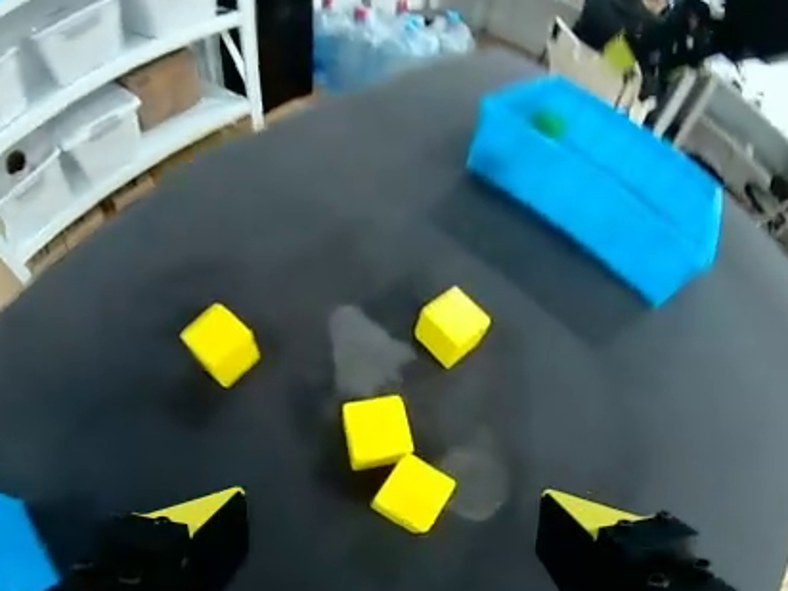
**Range to the cubes at pixel (x=377, y=431)? [centimetres]**
19.9

**Tell me if the cubes at pixel (x=377, y=431) would slide into a 6 cm opening without touching the sides. Return a boolean.**
True

